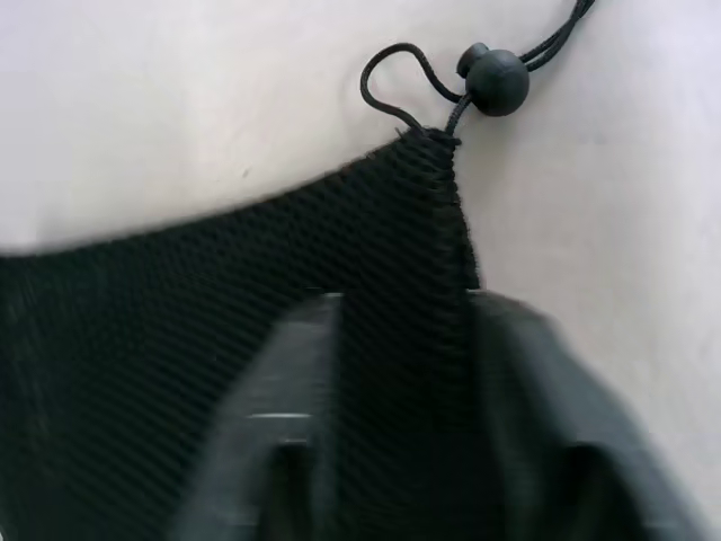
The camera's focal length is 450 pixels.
Depth-wise, the surface at (261, 250) or the surface at (189, 16): which comes first?
Answer:
The surface at (261, 250).
Estimate depth: the surface at (481, 387). I need it in millimeters.
Answer:
80 millimeters.
Give me the range from the camera to the surface at (415, 370). I need it in millimeters.
Answer:
90 millimeters.
How far back from the lens is the surface at (635, 240), in millimeters?
Answer:
95 millimeters.
What is the distance between the camera and the surface at (416, 29), in millimeters?
Answer:
107 millimeters.
I need the actual distance from the surface at (415, 370) to the surface at (189, 16), not the on-screen one. I need it in millimeters.
Answer:
123 millimeters.
Depth of the surface at (461, 298) from the viewer, in millimeters?
Answer:
89 millimeters.
